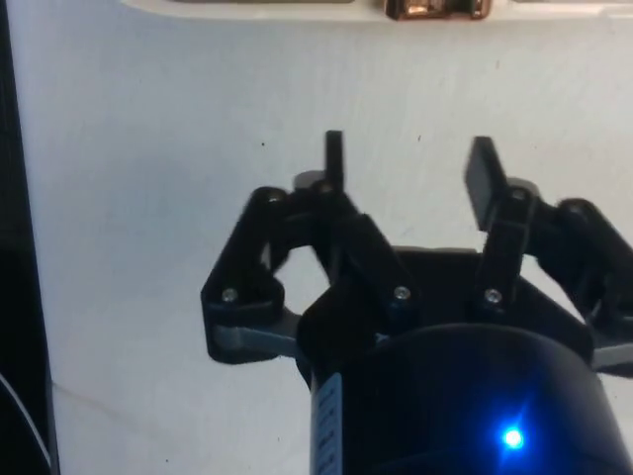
### i need the depth for the surface at [182, 219]
No need to be exact.
51 centimetres.

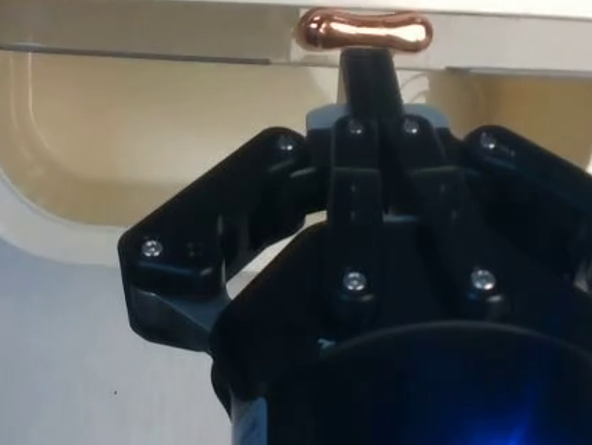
### i need the depth for the surface at [81, 377]
No need to be exact.
59 centimetres.

